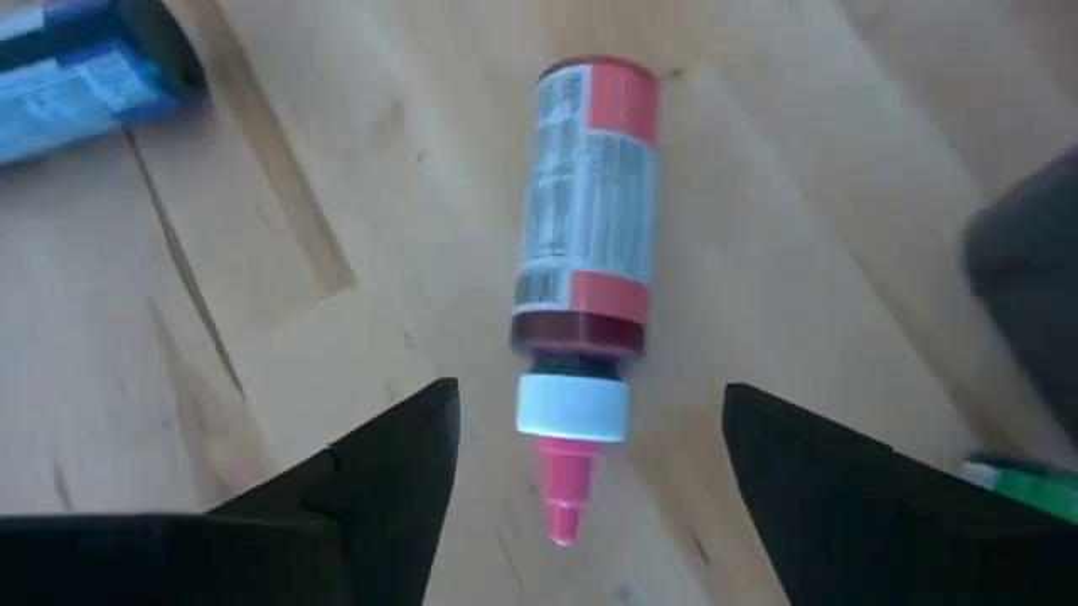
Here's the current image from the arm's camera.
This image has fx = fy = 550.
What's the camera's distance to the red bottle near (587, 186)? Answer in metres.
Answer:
Seen from the camera, the red bottle near (587, 186) lies at a depth of 0.131 metres.
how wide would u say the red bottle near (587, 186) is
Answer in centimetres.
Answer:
The width across the red bottle near (587, 186) works out to 3.2 centimetres.
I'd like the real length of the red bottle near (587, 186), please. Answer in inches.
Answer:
Tip to tip, the red bottle near (587, 186) measures about 4.7 inches.
